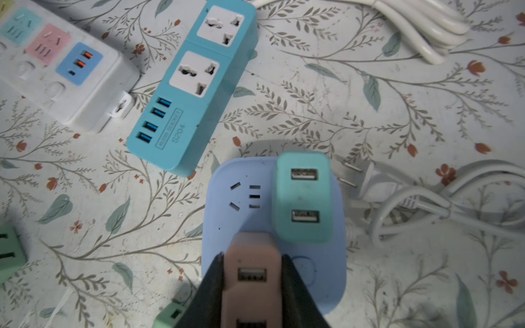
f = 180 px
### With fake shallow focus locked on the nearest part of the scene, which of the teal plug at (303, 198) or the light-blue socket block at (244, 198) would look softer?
the light-blue socket block

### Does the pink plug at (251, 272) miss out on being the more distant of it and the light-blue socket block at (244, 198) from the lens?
yes

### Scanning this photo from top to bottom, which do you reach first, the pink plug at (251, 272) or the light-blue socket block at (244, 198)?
the light-blue socket block

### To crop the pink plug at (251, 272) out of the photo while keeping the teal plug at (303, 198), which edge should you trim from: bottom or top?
bottom

